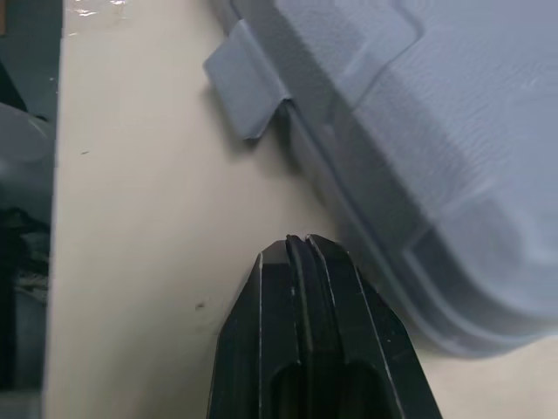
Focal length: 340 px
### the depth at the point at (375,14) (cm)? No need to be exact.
approximately 10 cm

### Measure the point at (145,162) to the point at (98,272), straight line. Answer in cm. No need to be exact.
approximately 4 cm

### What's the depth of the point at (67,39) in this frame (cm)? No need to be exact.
approximately 15 cm

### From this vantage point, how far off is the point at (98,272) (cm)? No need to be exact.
approximately 10 cm

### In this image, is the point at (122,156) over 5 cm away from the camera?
yes

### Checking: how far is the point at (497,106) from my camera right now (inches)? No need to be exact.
approximately 3 in

